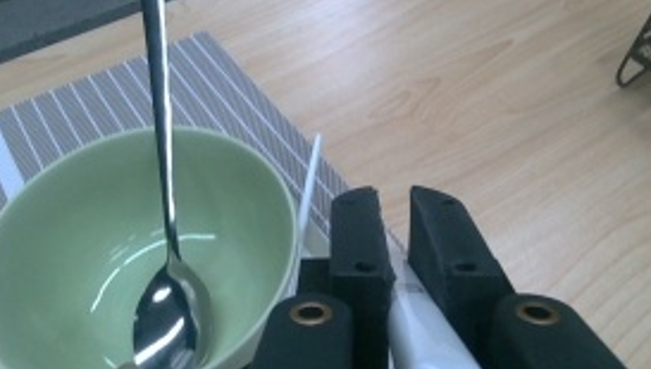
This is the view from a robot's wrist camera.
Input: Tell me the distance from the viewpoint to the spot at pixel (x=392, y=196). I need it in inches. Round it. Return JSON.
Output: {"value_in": 12}
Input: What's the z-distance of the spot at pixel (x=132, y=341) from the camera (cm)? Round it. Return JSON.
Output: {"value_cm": 23}
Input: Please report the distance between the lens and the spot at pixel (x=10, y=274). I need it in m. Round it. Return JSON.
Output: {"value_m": 0.20}
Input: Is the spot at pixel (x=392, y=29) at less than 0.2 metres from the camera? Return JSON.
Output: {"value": false}
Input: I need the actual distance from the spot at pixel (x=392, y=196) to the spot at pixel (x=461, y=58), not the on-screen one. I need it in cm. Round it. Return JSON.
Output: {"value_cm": 13}
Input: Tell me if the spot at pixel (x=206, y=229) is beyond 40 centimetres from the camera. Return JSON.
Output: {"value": false}
